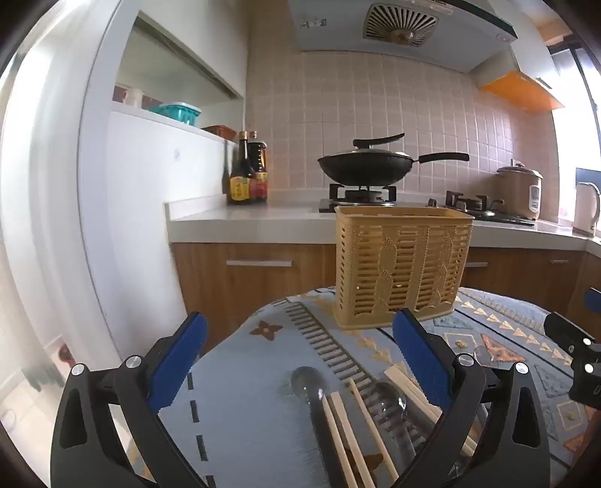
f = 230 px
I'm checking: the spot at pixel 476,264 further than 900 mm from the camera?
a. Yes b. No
b
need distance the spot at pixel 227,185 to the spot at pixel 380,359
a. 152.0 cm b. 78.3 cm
b
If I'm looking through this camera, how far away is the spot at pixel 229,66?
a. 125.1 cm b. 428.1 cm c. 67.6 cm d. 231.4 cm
c
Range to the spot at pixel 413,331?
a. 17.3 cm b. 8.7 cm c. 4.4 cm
b
